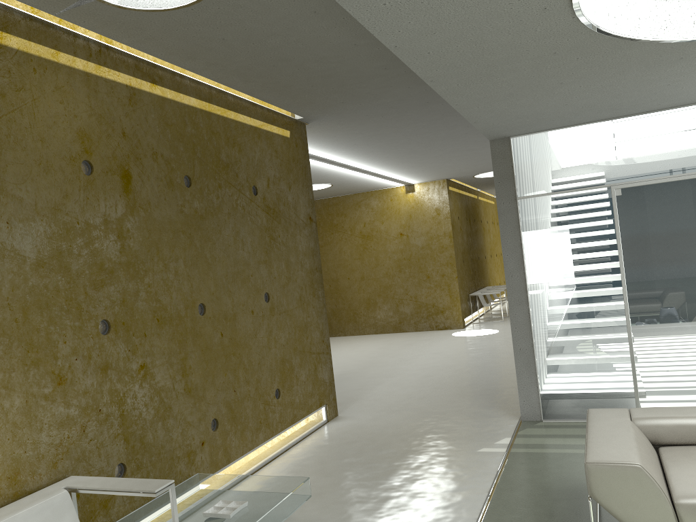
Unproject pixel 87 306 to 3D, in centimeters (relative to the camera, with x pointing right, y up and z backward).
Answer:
(-157, -27, -364)

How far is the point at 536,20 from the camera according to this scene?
2812 millimetres

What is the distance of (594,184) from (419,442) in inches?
111

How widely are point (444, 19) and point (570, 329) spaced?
3.73 meters

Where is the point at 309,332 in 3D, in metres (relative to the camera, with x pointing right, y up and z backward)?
(-0.40, -0.75, -6.33)

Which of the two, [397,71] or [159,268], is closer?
[159,268]

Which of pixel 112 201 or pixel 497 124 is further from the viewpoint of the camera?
pixel 497 124

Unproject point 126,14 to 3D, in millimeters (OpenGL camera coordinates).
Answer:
(-1322, 1472, -3601)

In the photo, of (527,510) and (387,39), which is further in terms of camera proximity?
(527,510)

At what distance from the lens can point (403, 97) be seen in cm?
615

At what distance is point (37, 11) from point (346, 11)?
6.09 feet

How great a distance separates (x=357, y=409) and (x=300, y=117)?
334 cm

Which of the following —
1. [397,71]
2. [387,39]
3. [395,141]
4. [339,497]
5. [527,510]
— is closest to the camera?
[387,39]

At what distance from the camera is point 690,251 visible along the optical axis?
16.8 ft

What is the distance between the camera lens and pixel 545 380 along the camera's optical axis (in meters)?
5.67

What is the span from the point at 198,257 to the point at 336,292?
31.6 feet

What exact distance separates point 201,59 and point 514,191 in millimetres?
3057

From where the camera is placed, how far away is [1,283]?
3.13 meters

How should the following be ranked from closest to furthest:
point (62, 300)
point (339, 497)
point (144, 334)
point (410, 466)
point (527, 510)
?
point (62, 300)
point (527, 510)
point (144, 334)
point (339, 497)
point (410, 466)

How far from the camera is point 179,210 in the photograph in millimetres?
4553

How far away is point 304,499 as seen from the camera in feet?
12.8

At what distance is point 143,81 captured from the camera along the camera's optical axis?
4.32 meters

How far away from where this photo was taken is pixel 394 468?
15.9 ft
